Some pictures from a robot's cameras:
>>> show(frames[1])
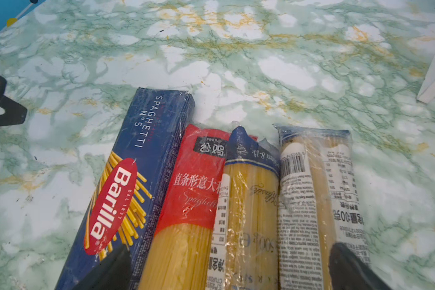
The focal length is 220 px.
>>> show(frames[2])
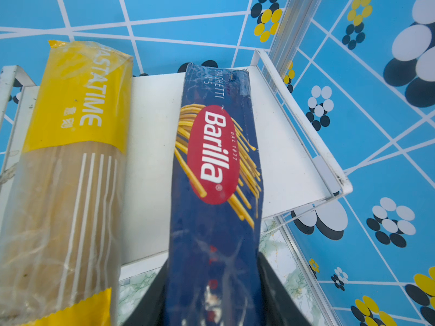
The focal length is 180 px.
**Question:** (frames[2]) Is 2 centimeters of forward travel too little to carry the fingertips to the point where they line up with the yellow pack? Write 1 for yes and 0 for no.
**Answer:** 1

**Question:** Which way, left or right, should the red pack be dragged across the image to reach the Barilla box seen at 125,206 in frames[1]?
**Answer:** left

